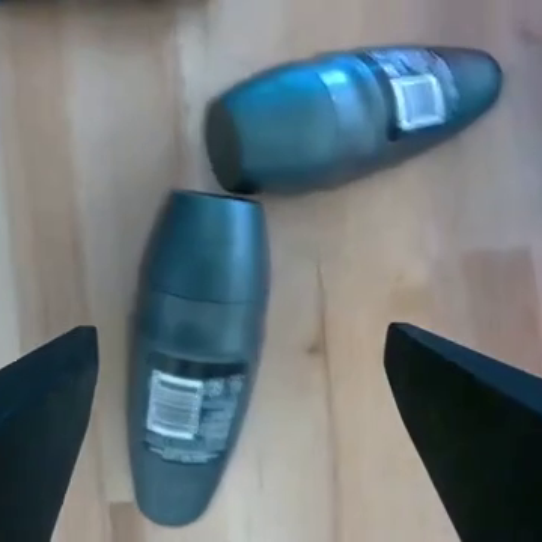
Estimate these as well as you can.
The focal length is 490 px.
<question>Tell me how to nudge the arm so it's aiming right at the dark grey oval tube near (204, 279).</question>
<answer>left 12 mm / up 2 mm</answer>
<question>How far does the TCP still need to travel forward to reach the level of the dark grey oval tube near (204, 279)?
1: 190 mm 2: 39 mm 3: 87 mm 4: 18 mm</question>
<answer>2</answer>
